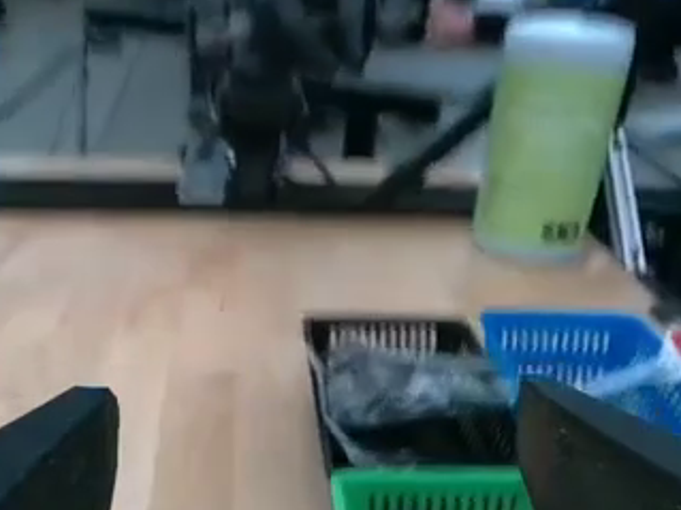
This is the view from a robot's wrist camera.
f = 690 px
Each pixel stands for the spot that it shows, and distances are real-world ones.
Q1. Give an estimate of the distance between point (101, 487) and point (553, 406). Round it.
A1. About 6 cm.

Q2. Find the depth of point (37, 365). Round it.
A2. About 47 cm.

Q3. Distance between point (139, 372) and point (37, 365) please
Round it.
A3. About 7 cm.

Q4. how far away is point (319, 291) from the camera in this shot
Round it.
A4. About 60 cm.

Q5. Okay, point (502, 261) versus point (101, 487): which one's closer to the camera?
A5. Point (101, 487).

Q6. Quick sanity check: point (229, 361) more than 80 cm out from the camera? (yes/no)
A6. No.

